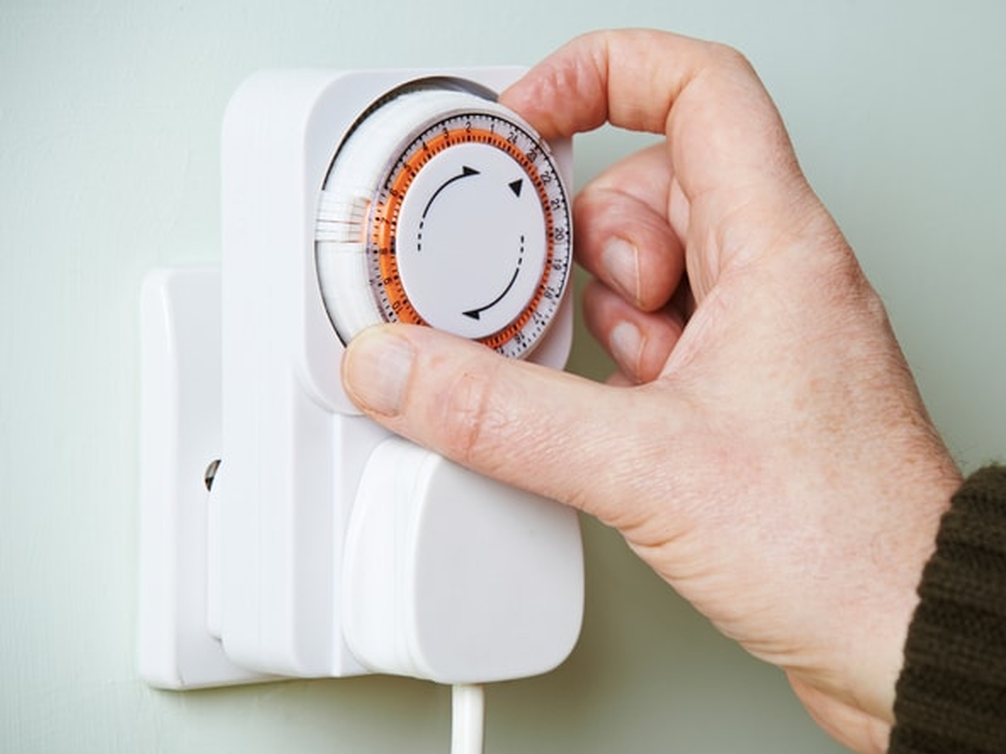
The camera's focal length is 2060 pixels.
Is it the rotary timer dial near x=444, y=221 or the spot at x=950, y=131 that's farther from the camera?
the spot at x=950, y=131
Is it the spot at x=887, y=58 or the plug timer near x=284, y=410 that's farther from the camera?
the spot at x=887, y=58
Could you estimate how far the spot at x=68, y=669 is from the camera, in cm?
39.5 cm
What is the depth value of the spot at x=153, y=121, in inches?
15.8 in
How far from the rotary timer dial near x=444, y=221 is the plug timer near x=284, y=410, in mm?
45 mm
